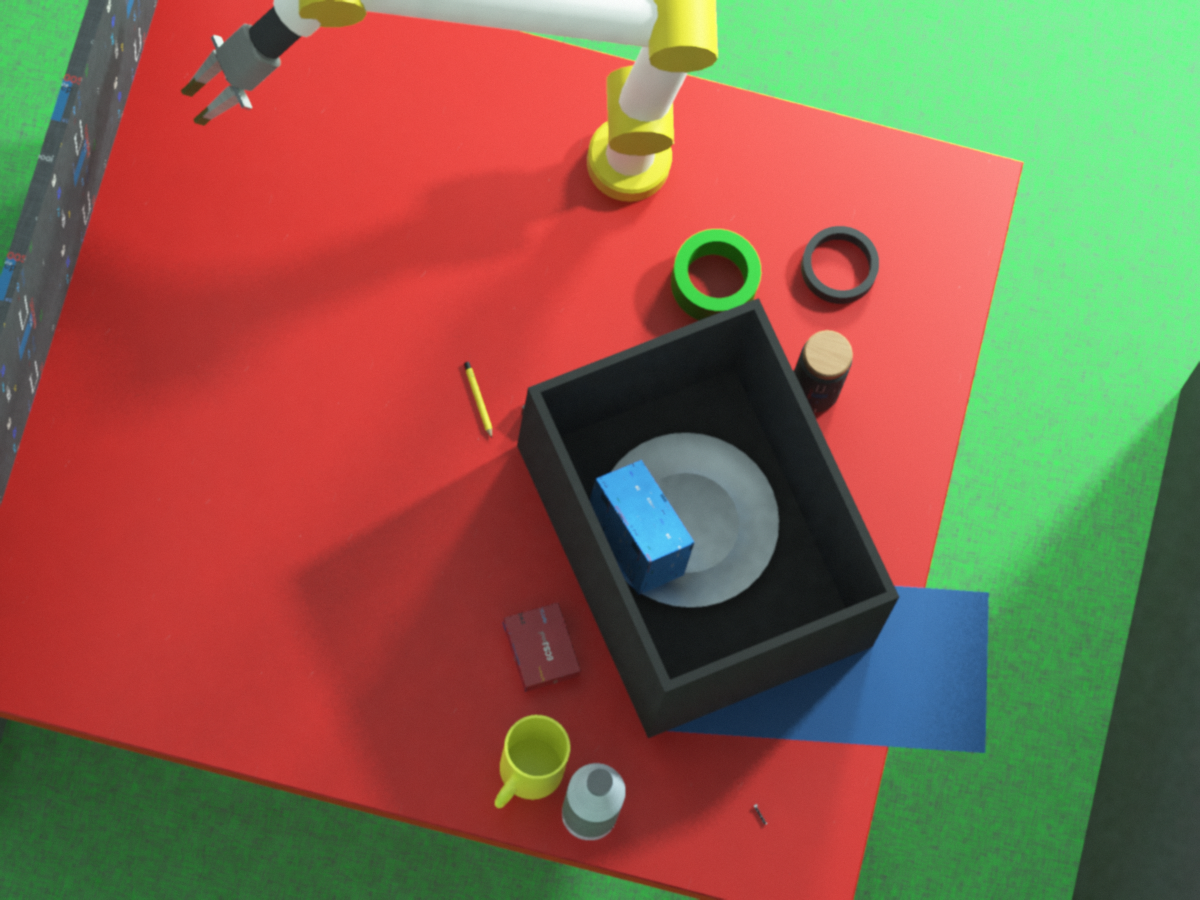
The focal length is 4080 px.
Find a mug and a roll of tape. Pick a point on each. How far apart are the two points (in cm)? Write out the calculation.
Mug: at (533, 759), depth: about 488.3 cm
Roll of tape: at (721, 247), depth: about 508.0 cm
Offset across the image: about 66.3 cm
Depth offset = 508.0 - 488.3 = 19.7 cm
Total distance = sqrt(offset across the image^2 + depth offset^2) = sqrt(66.3^2 + 19.7^2) = 69.2 cm
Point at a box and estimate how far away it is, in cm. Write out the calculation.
Position in the image: (541, 647)
Opposite edges: (529, 610), (553, 683)
Apparent size = sqrt((553 - 529)^2 + (683 - 610)^2) = 77 px
Actual size: about 9.4 cm
Depth = focal length * actual size / apparent size = 4080 * 9.4 / 77 = 498.1 cm
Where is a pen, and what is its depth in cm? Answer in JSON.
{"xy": [478, 398], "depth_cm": 501.4}
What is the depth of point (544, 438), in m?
4.819
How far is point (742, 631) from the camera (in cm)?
495.3
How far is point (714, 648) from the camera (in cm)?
494.4
